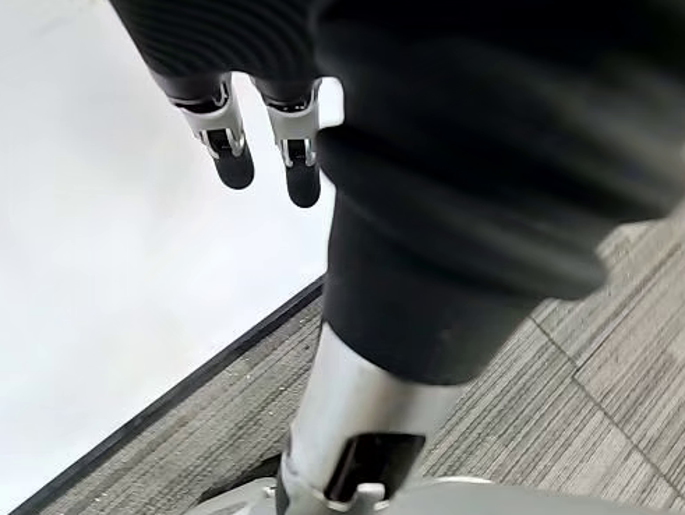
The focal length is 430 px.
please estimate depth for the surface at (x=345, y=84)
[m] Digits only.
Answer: 0.061
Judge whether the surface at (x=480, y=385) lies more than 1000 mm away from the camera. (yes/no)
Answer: No.
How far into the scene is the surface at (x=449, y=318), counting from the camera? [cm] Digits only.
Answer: 6.7
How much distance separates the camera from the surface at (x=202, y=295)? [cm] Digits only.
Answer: 47.3
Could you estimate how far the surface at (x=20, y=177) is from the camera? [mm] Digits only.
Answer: 272
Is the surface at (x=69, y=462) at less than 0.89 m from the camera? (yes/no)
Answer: Yes.
